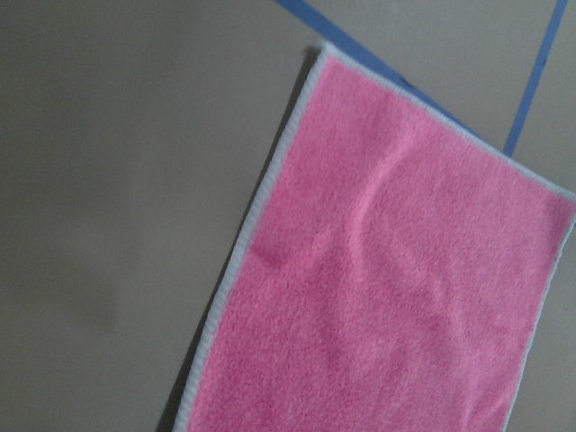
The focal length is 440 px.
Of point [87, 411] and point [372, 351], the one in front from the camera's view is point [87, 411].
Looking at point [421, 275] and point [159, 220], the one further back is point [421, 275].
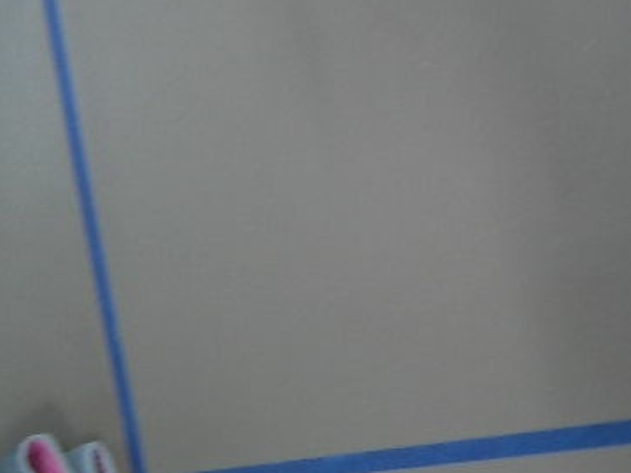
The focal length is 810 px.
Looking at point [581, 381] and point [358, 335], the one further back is point [358, 335].
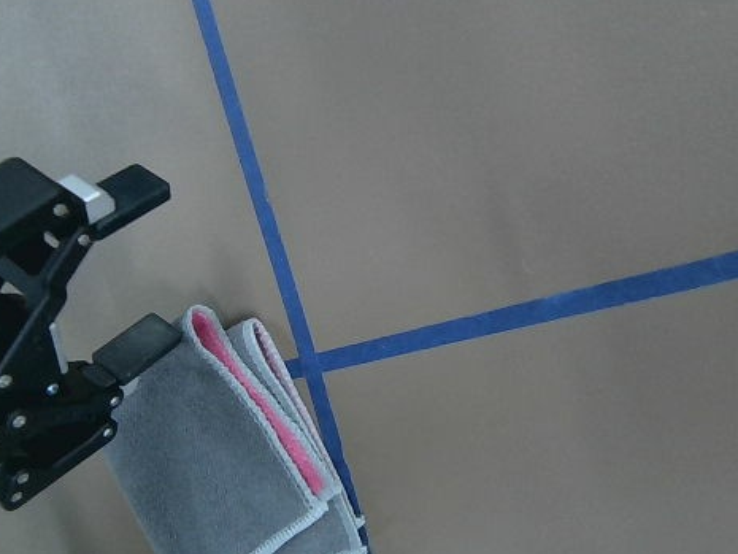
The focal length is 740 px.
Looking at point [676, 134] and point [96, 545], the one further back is point [96, 545].
